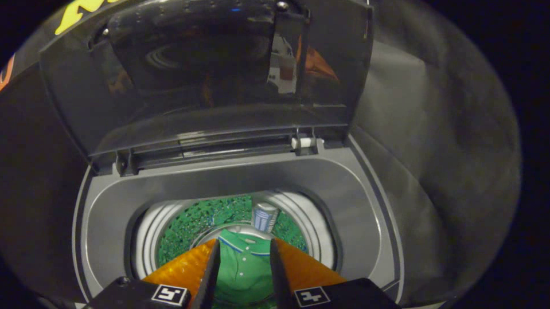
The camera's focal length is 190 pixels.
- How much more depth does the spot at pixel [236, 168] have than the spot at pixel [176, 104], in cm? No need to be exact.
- 3 centimetres
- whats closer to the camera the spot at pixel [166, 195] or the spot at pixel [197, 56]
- the spot at pixel [197, 56]
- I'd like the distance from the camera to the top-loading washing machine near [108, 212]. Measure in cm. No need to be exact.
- 14 centimetres
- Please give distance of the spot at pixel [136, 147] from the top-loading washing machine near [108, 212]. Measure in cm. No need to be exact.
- 10 centimetres
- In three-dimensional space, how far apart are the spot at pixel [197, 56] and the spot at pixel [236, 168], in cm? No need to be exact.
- 13 centimetres
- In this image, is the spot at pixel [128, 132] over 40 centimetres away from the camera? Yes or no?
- no
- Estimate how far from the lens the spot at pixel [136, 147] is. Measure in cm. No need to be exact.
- 17 centimetres
